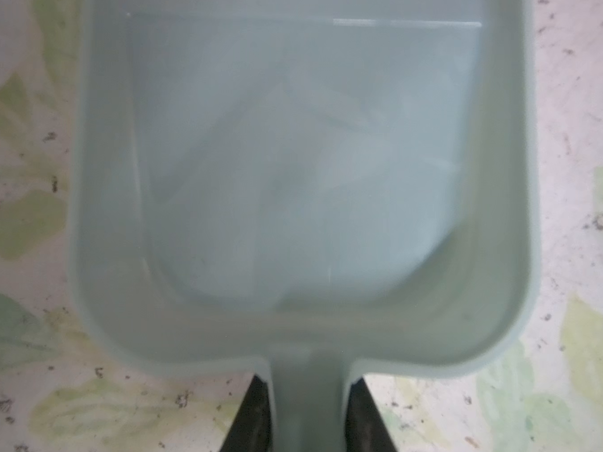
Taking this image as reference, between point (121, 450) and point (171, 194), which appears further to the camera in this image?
point (121, 450)

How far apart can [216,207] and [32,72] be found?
7.4 cm

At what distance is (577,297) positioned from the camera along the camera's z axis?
11.2cm

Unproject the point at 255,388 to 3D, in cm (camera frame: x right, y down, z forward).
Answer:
(-1.3, 4.1, 8.6)

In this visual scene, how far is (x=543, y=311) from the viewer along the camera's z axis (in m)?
0.113

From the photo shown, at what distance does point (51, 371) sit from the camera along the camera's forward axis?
4.61 inches

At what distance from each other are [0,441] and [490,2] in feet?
0.755

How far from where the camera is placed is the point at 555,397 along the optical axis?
11.9cm

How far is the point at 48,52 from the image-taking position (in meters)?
0.098

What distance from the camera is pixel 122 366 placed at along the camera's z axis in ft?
0.382

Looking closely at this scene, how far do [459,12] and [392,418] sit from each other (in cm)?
13.8

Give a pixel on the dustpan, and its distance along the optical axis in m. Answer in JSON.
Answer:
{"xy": [297, 156], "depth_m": 0.099}

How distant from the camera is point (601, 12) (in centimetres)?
9.4

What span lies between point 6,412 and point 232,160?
12.4cm

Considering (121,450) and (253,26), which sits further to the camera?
(121,450)

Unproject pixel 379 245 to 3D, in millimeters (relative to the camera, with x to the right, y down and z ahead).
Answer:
(26, 6, 101)

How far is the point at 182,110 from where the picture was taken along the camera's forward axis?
0.098 meters
